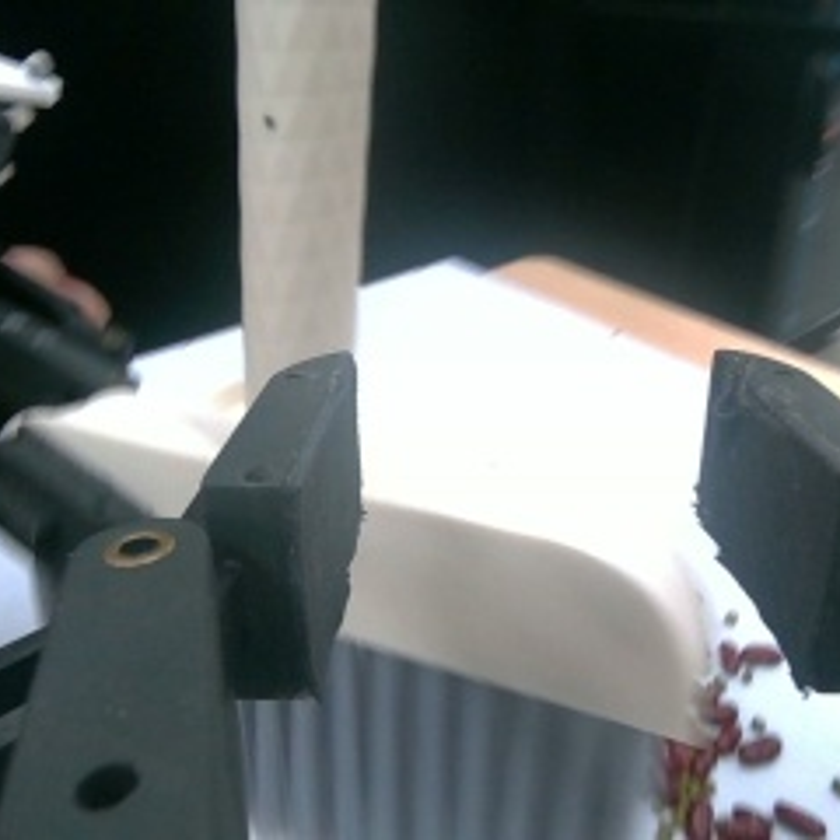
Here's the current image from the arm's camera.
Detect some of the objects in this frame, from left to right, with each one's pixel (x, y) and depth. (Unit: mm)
1. red bean: [754, 652]; 308 mm
2. red bean: [761, 750]; 272 mm

